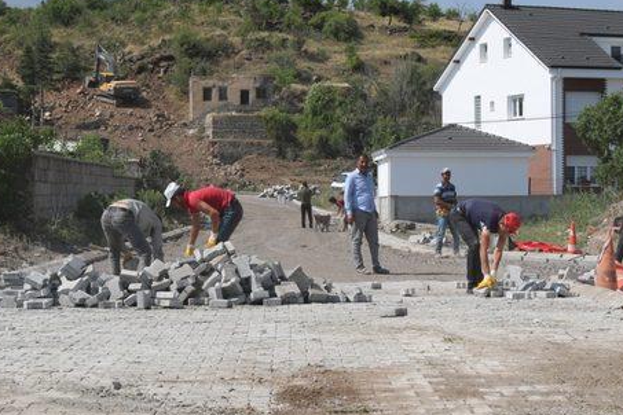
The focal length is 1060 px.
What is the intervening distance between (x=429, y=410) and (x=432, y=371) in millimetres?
1419

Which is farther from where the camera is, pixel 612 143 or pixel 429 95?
pixel 429 95

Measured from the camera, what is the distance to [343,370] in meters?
8.42

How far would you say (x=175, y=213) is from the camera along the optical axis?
36476 millimetres

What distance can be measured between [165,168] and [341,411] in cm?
3888

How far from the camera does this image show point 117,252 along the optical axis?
15191mm

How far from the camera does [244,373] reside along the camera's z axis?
27.5 ft

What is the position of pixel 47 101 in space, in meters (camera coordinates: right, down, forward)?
(-19.70, -7.95, 79.54)

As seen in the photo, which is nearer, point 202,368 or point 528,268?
point 202,368

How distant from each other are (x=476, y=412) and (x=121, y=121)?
225ft

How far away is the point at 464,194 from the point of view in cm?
3858

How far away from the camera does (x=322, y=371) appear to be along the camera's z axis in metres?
8.37

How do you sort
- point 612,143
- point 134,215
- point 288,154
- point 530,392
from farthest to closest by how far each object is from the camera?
point 288,154
point 612,143
point 134,215
point 530,392

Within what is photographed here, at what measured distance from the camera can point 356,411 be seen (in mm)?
6901

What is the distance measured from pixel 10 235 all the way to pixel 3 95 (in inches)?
2042

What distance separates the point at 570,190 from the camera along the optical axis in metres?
45.1

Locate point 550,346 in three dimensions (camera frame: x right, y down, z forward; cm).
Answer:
(218, 127, 960)

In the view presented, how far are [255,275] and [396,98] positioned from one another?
192 feet

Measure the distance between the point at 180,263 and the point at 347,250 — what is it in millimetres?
11860

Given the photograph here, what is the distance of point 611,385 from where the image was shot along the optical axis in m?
7.65

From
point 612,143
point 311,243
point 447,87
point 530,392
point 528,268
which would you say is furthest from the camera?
point 447,87

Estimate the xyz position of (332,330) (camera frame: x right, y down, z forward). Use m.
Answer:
(0.21, 1.27, 10.91)
